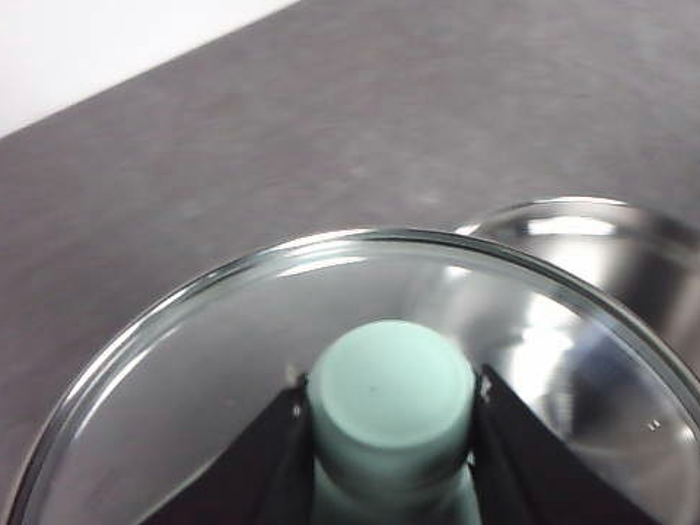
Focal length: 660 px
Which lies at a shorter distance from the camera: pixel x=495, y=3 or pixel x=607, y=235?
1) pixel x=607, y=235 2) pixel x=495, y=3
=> 1
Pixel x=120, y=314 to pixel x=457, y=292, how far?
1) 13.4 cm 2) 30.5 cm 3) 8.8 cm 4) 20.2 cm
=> 2
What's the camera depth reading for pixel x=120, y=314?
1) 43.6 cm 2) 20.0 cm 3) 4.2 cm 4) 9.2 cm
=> 1
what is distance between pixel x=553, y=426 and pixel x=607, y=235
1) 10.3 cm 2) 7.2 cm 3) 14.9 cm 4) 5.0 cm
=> 3
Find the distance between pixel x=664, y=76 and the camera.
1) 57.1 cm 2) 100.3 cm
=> 1
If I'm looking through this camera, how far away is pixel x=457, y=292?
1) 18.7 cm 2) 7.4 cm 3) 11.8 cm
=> 1
